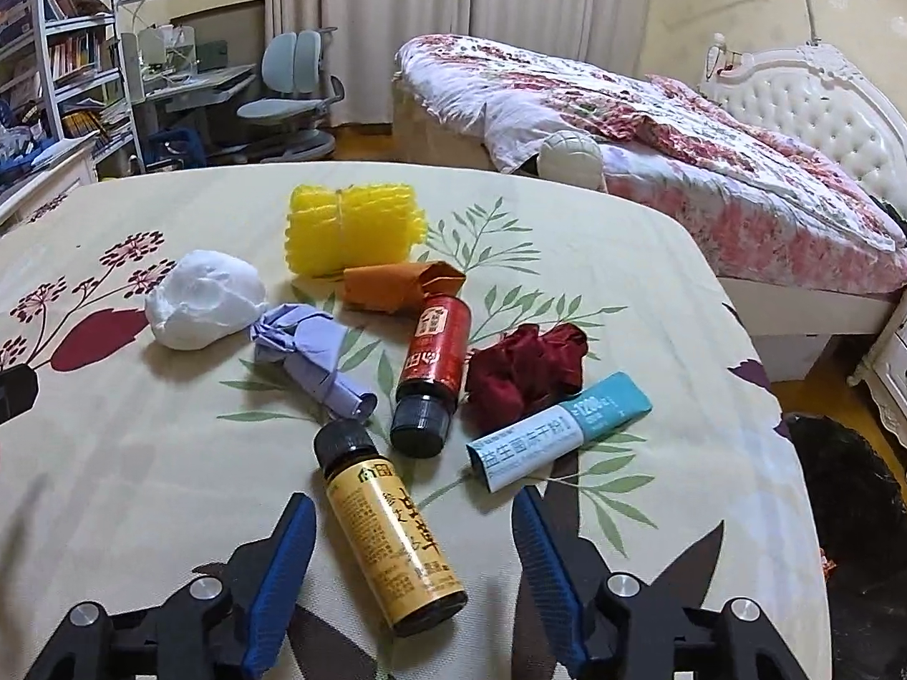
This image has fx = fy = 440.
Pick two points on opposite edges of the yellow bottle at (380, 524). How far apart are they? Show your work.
True span ≈ 2.2 cm
Edges: (348, 541), (417, 506)
Apparent span = √((417 - 348)² + (541 - 506)²) = 77 px
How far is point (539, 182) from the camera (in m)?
0.351
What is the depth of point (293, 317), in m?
0.187
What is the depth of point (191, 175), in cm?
37.7
